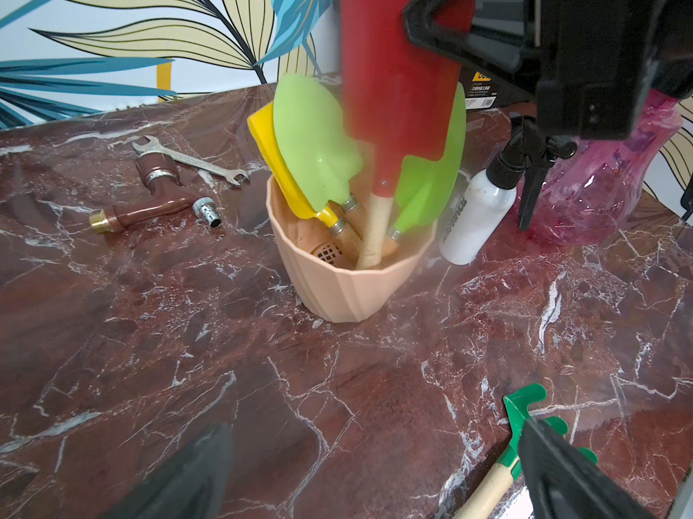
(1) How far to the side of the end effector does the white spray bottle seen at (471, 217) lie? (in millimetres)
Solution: 105 mm to the right
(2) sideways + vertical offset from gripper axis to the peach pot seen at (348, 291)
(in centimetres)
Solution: 2 cm to the left; 4 cm down
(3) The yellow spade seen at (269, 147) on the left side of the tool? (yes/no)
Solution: yes
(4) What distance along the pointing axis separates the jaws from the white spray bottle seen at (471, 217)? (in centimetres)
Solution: 25 cm
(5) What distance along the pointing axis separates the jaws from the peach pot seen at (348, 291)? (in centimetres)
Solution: 14 cm
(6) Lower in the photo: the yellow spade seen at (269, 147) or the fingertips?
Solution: the fingertips
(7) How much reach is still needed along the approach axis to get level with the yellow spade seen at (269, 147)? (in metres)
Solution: 0.17 m
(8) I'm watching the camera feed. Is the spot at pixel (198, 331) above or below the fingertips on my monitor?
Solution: above
